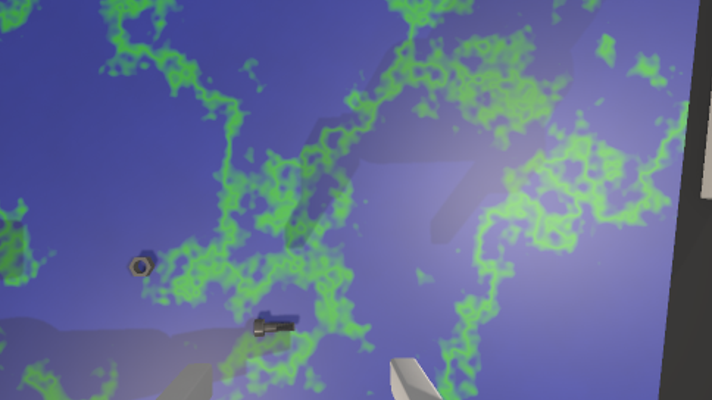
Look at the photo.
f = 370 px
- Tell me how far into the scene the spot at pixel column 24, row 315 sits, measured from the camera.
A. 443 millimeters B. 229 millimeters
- B
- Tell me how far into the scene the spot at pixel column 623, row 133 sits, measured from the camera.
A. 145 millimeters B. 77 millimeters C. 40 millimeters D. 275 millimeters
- D
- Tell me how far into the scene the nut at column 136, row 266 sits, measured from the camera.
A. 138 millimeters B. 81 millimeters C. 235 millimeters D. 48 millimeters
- C
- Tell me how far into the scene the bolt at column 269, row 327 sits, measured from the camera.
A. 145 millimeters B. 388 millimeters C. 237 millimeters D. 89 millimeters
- C
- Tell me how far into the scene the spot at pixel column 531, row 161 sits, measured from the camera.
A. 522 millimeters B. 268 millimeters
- B
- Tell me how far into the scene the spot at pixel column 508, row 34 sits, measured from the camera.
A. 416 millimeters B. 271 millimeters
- B
